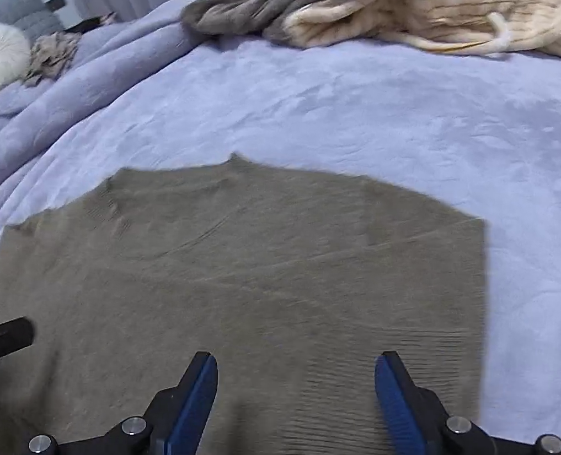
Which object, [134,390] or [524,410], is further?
[134,390]

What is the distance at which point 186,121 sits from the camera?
0.340m

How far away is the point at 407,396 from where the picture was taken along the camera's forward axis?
0.083 m

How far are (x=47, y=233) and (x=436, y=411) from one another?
34.8 cm

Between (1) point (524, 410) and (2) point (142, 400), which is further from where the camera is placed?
(2) point (142, 400)

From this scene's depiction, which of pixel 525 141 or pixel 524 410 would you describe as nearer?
pixel 524 410

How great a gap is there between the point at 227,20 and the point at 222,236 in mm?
404

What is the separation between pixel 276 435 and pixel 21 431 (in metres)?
0.190

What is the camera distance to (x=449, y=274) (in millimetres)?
161

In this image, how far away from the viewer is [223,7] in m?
0.464

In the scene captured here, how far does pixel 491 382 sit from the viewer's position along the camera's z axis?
5.08 inches

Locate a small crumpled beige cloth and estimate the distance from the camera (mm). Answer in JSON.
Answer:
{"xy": [52, 54], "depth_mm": 858}

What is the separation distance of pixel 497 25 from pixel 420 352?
0.431 m

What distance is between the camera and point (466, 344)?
0.135 meters

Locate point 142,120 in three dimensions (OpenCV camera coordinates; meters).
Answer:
(-0.163, -0.131, 0.368)

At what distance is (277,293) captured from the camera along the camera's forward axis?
0.182 metres

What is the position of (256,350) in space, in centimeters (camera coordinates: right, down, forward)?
(-1.2, 6.2, 16.4)

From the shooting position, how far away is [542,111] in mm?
238
